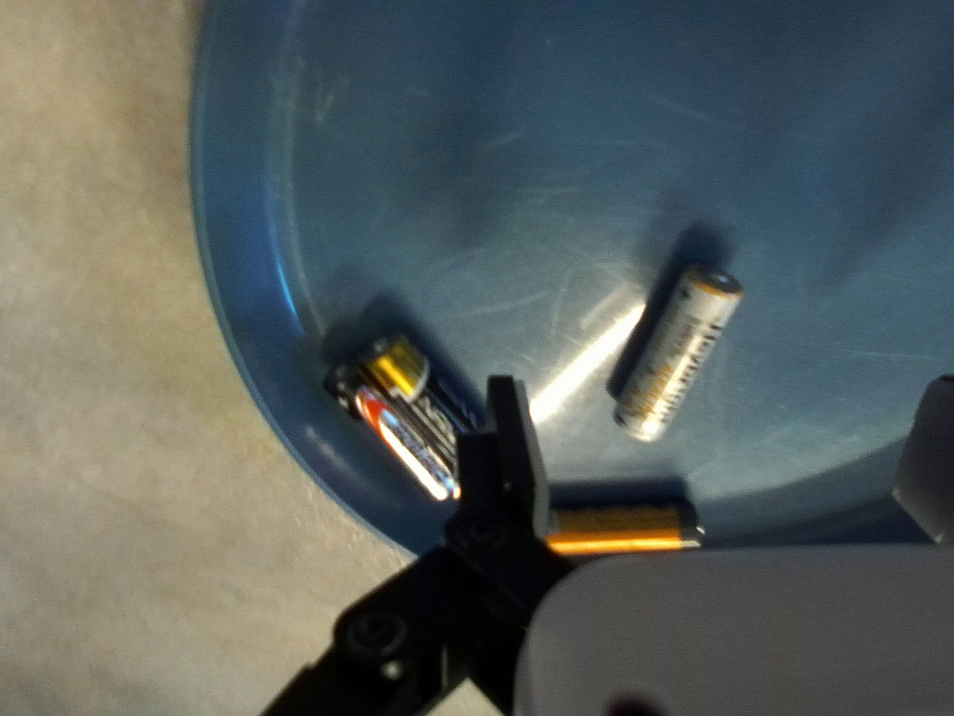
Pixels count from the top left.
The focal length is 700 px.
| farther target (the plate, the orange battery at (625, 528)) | the orange battery |
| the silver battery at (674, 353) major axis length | 4.9 cm |
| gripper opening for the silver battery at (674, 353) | 1.4 cm |
